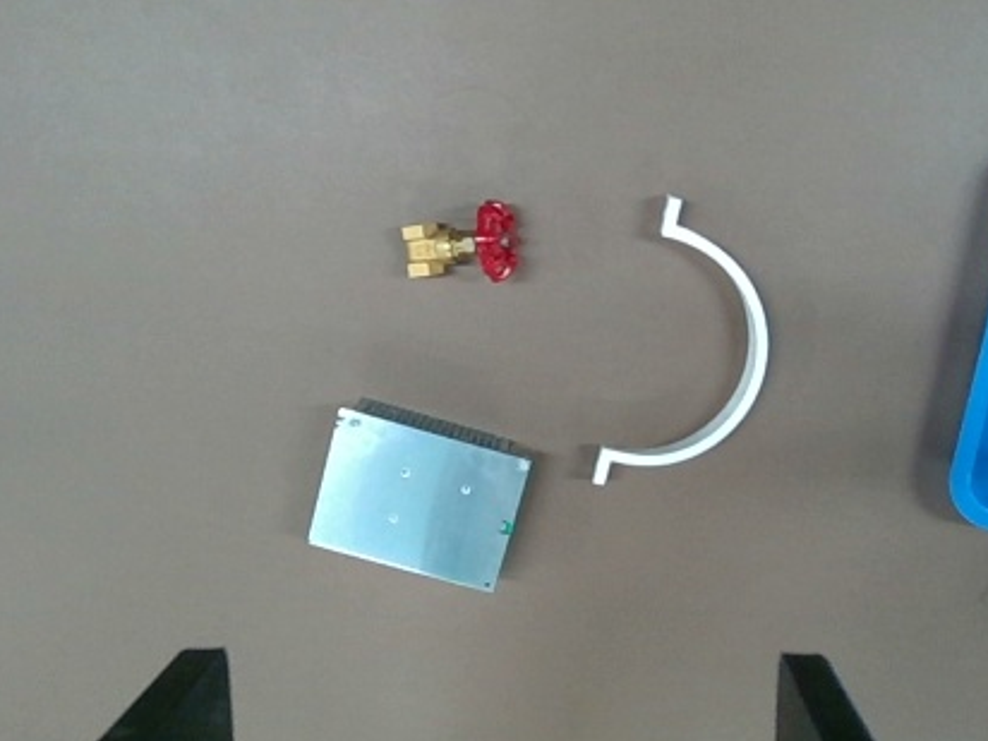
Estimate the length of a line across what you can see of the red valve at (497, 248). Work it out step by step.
True span ≈ 5.0 cm
Edge pixels: (497, 202), (497, 281)
Span in the image = 281 - 202 = 79 px
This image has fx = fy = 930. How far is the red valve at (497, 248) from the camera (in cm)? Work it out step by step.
Distance = focal length × true span / span in the image = 930 × 5.0 / 79 = 58.9 cm
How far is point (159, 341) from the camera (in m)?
0.637
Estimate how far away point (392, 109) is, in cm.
60.8
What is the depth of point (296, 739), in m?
0.691
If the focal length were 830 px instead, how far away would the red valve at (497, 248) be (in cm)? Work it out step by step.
Distance = focal length × true span / span in the image = 830 × 5.0 / 79 = 52.5 cm
